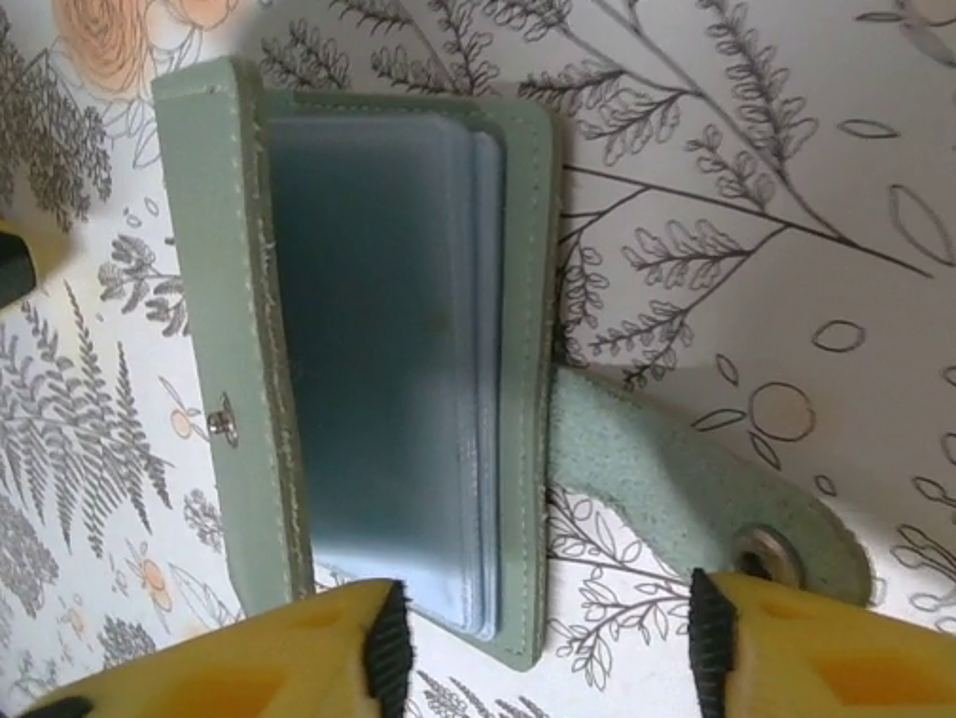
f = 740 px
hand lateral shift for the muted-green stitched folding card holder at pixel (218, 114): 0.05 m left
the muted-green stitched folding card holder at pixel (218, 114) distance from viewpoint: 0.11 m
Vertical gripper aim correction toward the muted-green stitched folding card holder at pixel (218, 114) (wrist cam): Up
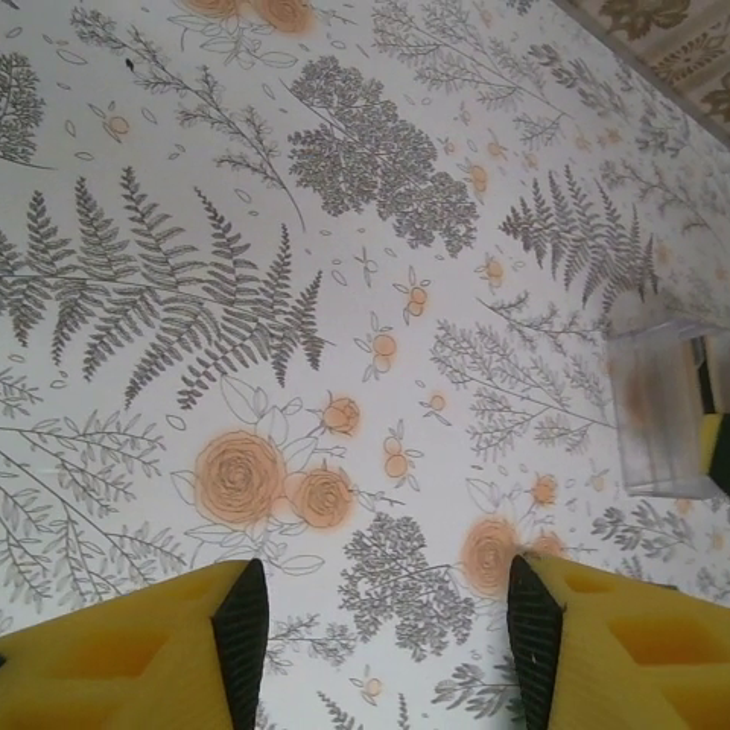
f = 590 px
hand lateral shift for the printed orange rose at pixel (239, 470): 0.06 m left
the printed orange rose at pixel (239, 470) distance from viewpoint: 0.26 m
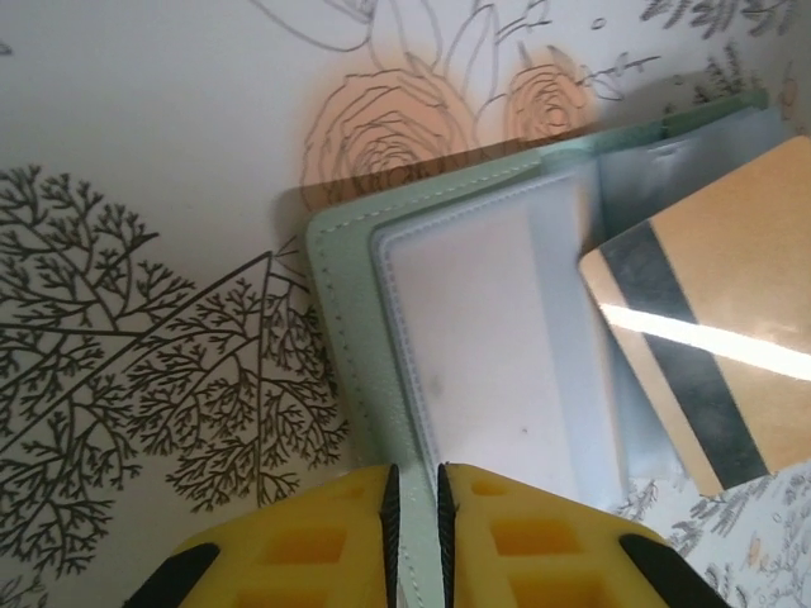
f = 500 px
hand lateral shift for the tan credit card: 0.07 m right
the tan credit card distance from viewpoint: 0.12 m
